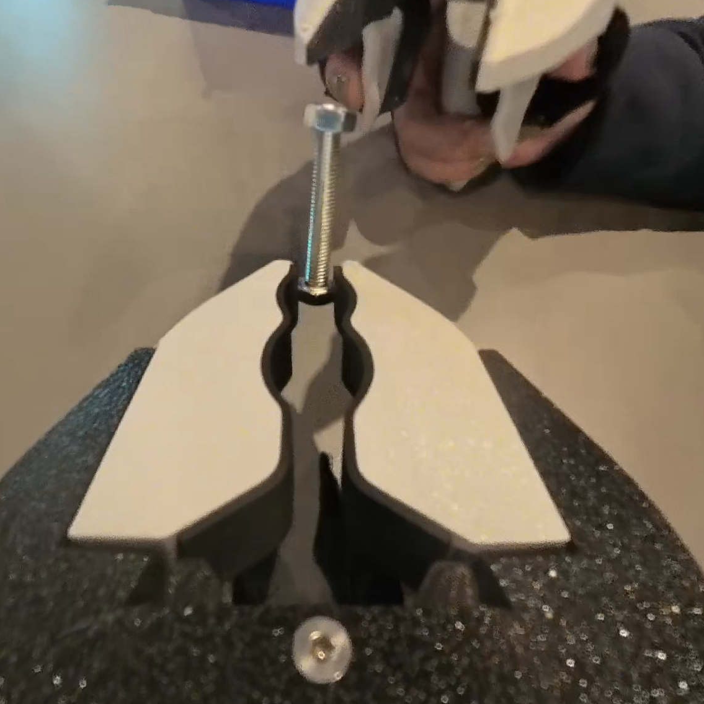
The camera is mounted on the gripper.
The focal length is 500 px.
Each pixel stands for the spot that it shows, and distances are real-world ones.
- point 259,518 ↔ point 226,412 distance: 1.8 cm
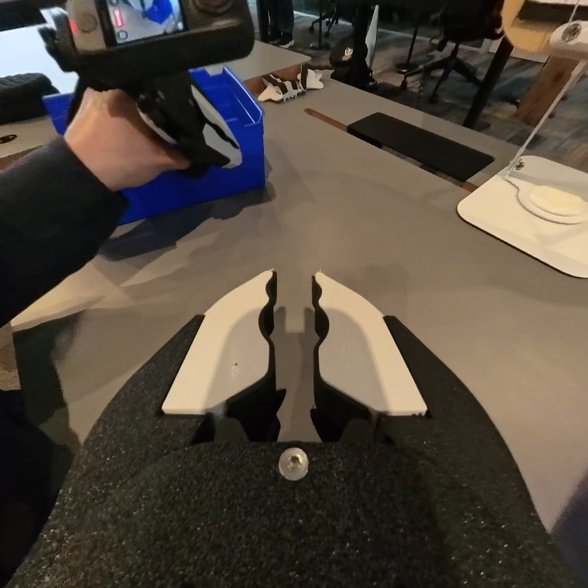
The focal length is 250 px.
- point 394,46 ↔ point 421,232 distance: 406.2 cm
